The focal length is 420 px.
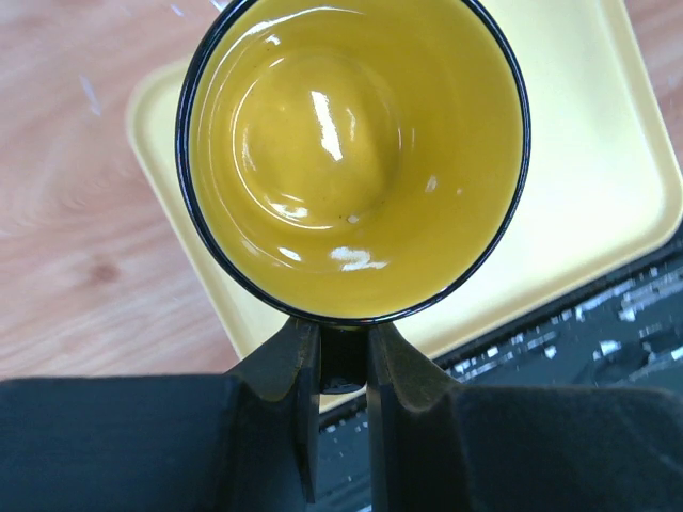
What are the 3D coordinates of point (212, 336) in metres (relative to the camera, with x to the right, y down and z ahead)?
(-0.084, 0.048, 0.260)

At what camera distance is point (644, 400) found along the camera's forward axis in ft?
0.109

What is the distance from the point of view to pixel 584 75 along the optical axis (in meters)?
0.270

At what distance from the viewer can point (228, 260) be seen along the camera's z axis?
0.319 ft

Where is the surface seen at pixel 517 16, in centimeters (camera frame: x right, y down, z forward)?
(10.8, -15.5, 26.2)

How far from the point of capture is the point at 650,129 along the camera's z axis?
27.5 centimetres

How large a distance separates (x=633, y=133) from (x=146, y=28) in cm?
31.5

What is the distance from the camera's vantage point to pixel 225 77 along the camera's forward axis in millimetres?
104

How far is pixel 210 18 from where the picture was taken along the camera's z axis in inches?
9.68

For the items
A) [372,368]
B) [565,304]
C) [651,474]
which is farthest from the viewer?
[565,304]

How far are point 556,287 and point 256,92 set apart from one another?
0.236m

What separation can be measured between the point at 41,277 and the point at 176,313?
0.082m

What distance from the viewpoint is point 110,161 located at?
24.6cm

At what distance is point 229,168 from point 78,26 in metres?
0.203

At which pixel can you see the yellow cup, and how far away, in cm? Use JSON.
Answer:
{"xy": [353, 160], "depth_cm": 13.4}

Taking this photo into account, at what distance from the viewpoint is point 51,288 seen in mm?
248

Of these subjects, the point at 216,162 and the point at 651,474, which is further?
the point at 216,162

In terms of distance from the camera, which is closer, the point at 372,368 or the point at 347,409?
the point at 372,368
